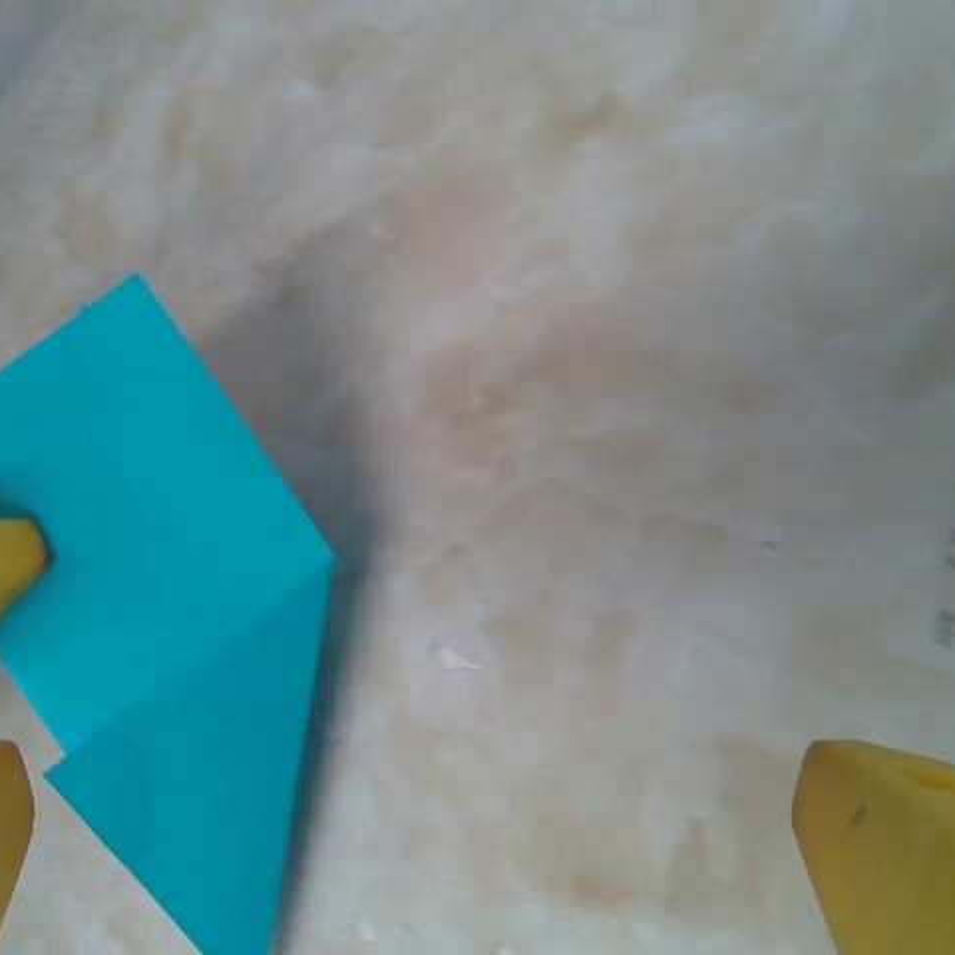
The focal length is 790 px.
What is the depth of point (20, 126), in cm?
61.6
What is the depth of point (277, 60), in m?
0.343
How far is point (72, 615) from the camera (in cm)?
21.8
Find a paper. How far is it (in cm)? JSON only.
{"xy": [164, 641], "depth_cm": 21.6}
